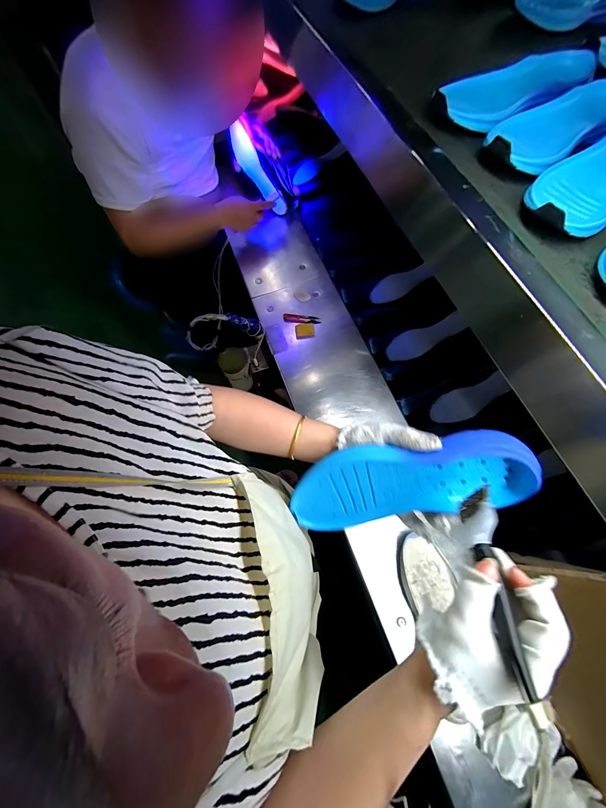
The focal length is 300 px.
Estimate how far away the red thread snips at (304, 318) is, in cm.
82.4
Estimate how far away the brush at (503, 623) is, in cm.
25.2
